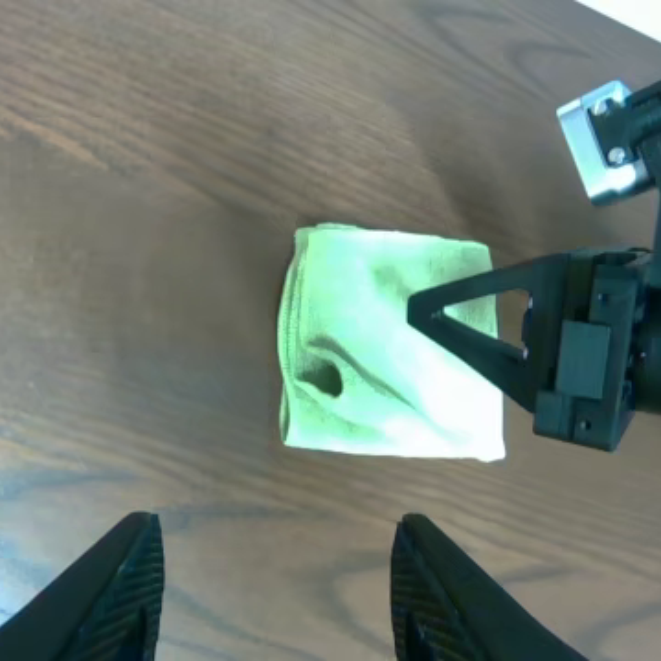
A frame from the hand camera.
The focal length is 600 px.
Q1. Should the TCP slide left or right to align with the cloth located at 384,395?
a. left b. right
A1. b

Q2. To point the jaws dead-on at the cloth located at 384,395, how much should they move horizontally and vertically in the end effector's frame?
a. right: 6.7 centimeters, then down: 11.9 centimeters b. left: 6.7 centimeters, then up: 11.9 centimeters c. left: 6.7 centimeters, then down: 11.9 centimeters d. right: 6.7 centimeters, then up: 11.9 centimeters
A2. a

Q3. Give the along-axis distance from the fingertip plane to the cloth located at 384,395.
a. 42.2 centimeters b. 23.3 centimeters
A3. b

